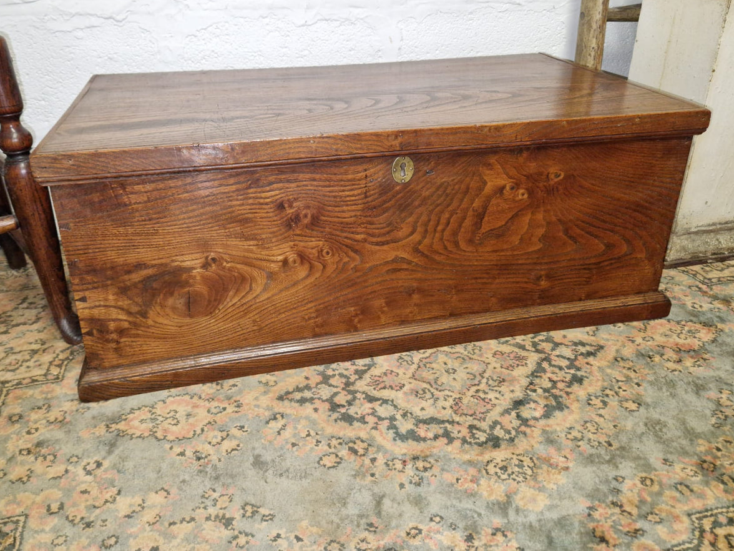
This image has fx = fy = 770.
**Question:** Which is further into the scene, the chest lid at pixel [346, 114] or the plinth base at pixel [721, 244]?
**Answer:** The plinth base

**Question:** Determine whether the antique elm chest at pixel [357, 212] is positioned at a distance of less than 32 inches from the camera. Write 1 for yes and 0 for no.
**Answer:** 0

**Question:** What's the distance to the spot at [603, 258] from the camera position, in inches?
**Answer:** 45.7 inches

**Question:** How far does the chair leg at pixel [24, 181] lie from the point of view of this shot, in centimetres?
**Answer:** 106.0 centimetres

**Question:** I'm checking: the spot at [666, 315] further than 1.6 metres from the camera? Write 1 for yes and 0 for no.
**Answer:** 0

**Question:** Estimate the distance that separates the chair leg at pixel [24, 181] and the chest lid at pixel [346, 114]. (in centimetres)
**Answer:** 45.1 centimetres

